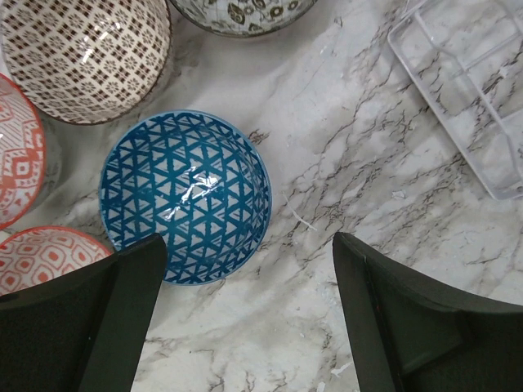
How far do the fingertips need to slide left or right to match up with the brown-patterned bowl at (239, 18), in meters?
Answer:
0.011 meters left
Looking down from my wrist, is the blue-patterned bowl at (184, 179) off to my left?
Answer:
yes
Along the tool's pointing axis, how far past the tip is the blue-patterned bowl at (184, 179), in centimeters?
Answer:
9.7 centimeters
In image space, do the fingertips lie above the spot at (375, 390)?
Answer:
yes
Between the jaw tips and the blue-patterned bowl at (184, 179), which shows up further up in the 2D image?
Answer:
the blue-patterned bowl at (184, 179)
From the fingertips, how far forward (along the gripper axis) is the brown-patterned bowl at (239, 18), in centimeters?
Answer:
18.0 centimeters
